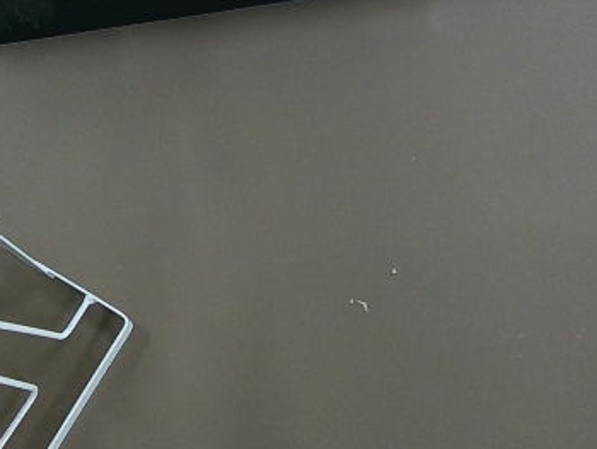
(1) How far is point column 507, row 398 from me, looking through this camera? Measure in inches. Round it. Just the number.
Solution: 17
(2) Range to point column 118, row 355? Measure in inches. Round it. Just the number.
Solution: 17
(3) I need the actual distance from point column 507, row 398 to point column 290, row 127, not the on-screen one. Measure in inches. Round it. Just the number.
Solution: 8
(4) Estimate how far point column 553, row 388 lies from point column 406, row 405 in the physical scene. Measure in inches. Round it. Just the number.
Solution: 3
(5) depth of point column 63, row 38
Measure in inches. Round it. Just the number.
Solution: 19
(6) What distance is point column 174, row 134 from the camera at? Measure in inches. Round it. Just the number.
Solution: 19
